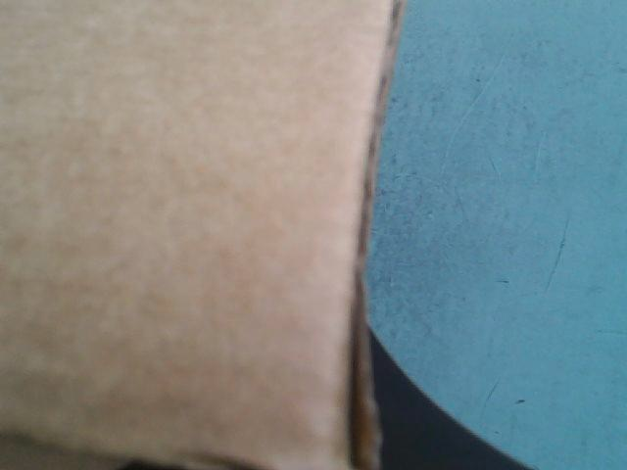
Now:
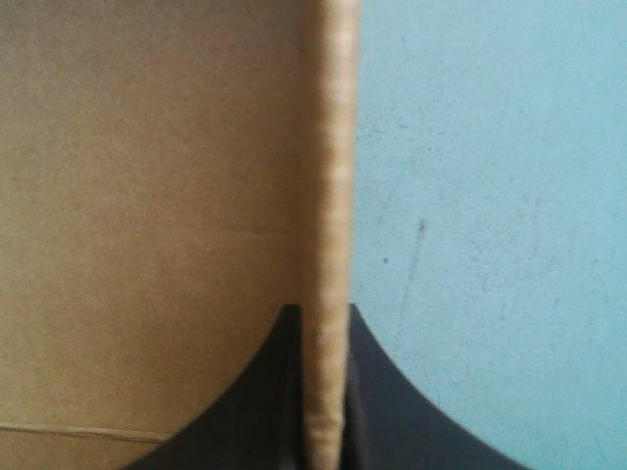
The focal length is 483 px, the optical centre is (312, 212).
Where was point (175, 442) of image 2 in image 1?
on the gripper
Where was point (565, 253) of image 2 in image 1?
out of view
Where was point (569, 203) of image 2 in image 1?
out of view
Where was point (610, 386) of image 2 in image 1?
out of view
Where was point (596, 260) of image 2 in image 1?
out of view
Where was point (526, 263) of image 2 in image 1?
out of view
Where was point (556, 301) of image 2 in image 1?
out of view
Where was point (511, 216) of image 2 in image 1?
out of view
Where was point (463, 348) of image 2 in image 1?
out of view
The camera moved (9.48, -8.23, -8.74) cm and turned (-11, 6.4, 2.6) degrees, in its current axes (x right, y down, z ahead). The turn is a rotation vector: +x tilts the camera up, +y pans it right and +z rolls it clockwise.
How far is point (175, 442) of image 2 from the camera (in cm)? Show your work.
In image 1: it moves with the camera, so can't triangulate
Depth by eye ≈ 6.5 cm
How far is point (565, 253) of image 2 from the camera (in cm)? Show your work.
In image 1: out of view, so can't triangulate
Depth by eye ≈ 36.2 cm
